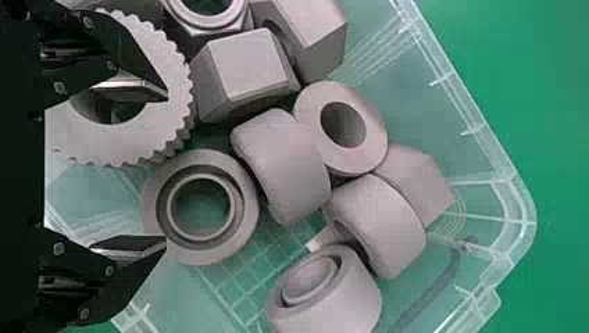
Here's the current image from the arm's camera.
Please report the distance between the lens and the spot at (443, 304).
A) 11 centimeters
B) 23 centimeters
B
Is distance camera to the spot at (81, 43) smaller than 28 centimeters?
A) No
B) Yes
B
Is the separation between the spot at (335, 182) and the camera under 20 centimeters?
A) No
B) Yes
A
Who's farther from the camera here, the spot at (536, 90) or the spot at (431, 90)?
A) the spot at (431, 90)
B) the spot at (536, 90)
B
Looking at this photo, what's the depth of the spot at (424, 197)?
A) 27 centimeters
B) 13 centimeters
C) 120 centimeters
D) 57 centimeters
A
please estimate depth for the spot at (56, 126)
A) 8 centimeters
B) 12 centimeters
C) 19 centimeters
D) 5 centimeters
C
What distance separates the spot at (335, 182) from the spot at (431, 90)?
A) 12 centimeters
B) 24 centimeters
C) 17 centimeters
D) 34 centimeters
A
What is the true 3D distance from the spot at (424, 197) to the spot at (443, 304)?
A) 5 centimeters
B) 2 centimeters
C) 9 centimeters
C
